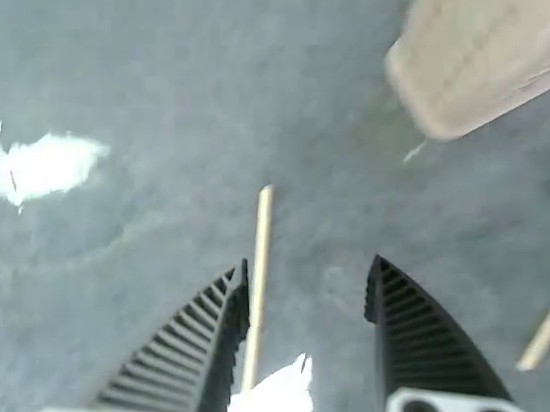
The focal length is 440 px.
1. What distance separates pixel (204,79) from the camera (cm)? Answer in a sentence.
In camera coordinates, pixel (204,79) has a depth of 30.0 centimeters.
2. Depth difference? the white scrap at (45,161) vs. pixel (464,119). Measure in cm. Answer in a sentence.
The white scrap at (45,161) is more remote from the camera than pixel (464,119) by 5.6 centimeters.
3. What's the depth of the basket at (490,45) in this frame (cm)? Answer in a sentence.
The range from the camera to the basket at (490,45) is 17.7 centimeters.
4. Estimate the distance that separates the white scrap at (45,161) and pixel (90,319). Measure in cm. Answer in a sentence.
The estimated distance from pixel (90,319) to the white scrap at (45,161) is 11.1 centimeters.
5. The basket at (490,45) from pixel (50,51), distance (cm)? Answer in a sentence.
The distance of the basket at (490,45) from pixel (50,51) is about 28.3 centimeters.
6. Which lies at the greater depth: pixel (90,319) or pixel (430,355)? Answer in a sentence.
Between pixel (90,319) and pixel (430,355), the more distant from the lens is pixel (90,319).
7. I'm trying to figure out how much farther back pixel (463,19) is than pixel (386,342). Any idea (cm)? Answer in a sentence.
The depth of pixel (463,19) exceeds that of pixel (386,342) by 9.1 centimeters.
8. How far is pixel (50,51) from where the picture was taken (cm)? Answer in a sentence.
In camera coordinates, pixel (50,51) has a depth of 31.4 centimeters.
